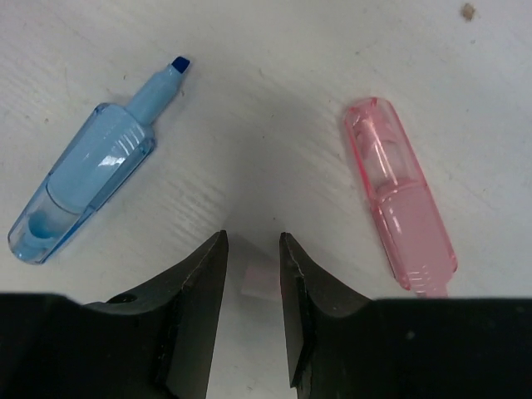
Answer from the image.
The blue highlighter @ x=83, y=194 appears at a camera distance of 14 cm.
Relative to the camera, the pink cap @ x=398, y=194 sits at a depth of 14 cm.
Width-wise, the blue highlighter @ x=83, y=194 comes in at 3 cm.
